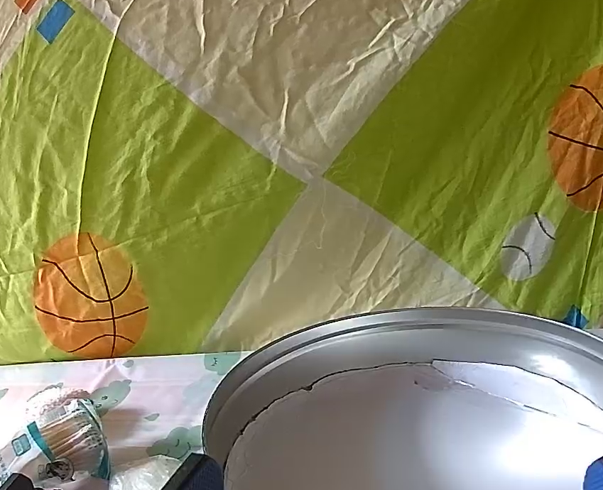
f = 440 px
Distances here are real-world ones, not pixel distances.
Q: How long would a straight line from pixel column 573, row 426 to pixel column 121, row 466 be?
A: Approximately 33.2 cm.
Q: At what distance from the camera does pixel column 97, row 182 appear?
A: Approximately 39.1 cm.
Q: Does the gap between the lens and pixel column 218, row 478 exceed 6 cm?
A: Yes.
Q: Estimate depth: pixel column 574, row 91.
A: Approximately 36.2 cm.
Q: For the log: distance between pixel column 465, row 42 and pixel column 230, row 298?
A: Approximately 33.3 cm.
